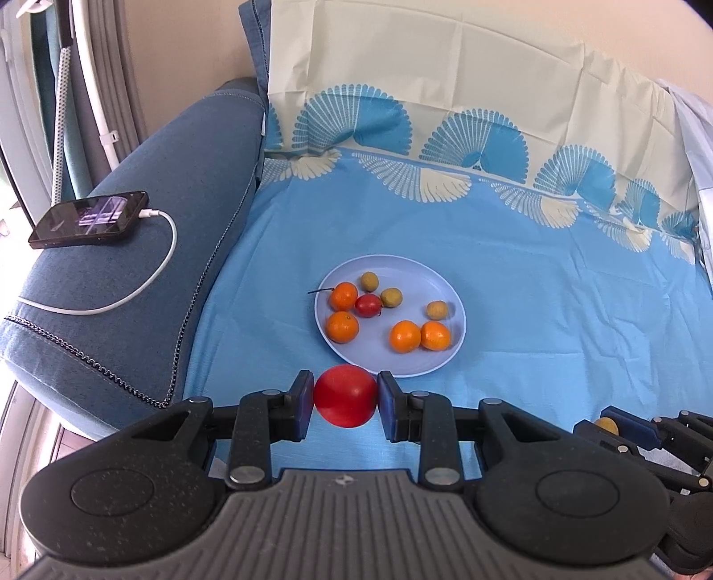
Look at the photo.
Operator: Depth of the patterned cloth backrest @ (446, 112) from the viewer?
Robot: 23.9 in
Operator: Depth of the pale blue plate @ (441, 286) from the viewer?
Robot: 17.9 in
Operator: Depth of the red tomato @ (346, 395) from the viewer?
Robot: 5.3 in
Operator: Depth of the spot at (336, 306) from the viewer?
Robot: 16.4 in
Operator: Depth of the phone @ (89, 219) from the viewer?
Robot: 10.6 in
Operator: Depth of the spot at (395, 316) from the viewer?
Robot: 17.1 in
